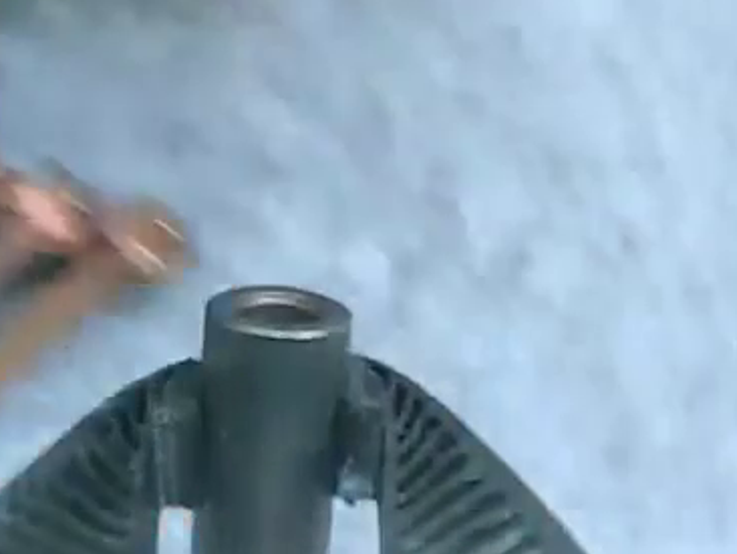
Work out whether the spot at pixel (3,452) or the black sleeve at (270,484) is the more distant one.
The spot at pixel (3,452) is the farther one.
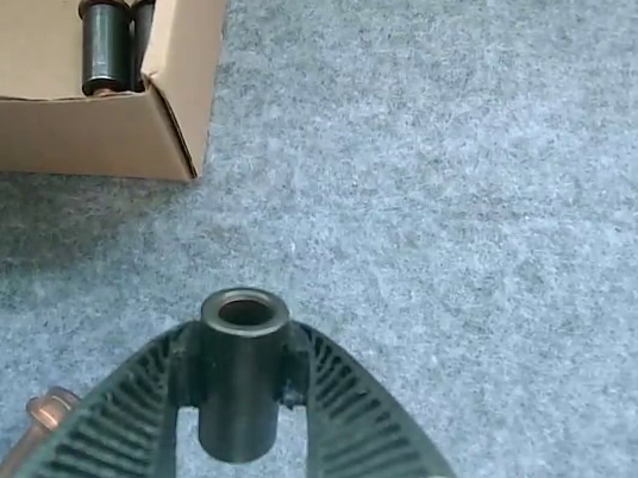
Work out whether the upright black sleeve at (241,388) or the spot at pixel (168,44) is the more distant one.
The spot at pixel (168,44) is the farther one.
